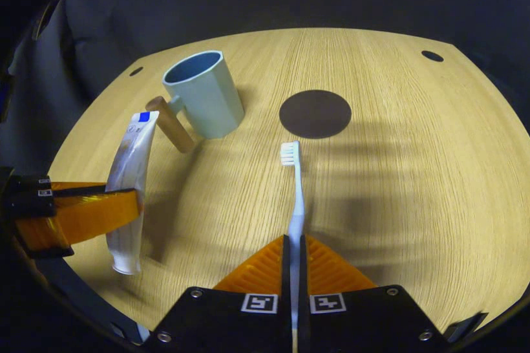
(1) Please tell me the depth of the toothbrush as seen from the camera.
Solution: 6.2 in
(2) how wide the coaster is?
Solution: 3.4 in
(3) Estimate the real-world distance between the toothbrush at (298, 203) and the desktop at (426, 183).
Solution: 5.1 in
(4) For my depth test, please say which of the desktop and the coaster is the farther object.
Solution: the coaster
